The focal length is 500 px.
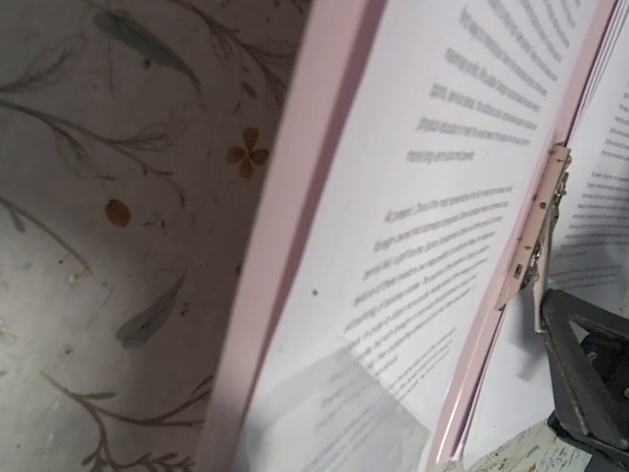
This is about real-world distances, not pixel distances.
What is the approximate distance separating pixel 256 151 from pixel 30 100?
6.5cm

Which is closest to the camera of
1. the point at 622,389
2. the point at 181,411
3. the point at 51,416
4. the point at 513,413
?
the point at 51,416

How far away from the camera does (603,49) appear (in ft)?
0.90

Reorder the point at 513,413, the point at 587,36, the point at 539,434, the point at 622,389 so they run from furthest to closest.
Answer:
the point at 539,434 > the point at 513,413 > the point at 622,389 > the point at 587,36

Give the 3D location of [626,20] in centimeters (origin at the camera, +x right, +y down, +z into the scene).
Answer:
(16.6, -10.9, 28.4)

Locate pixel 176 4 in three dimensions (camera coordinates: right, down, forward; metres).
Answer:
(-0.033, -0.052, 0.115)

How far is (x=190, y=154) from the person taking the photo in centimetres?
13.3

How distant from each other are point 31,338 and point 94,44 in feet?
0.23

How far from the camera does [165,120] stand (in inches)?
4.89

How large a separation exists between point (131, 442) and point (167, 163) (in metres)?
0.09

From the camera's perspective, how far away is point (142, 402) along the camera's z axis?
153 millimetres

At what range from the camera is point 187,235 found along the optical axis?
142 mm

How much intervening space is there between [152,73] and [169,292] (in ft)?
0.20

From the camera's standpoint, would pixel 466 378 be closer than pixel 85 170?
No

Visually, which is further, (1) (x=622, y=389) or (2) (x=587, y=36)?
(1) (x=622, y=389)

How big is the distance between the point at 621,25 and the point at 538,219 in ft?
0.34

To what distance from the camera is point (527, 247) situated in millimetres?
293

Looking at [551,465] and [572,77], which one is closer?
[572,77]

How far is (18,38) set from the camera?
0.10m

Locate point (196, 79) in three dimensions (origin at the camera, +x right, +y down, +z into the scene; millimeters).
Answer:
(-31, -38, 126)

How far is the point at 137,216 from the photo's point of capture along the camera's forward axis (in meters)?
0.13

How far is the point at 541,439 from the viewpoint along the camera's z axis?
1.656 feet
